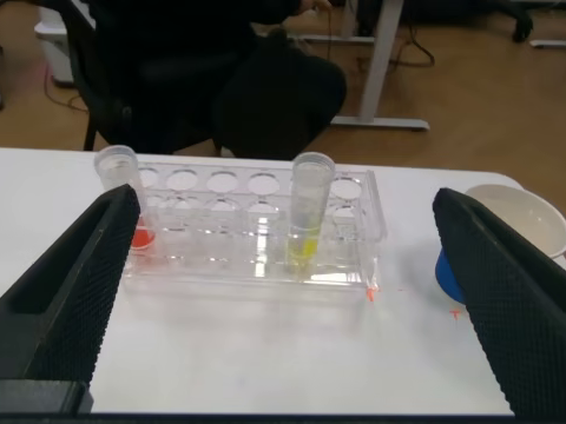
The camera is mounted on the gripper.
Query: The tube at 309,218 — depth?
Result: 0.306 m.
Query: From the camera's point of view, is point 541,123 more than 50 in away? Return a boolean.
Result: True
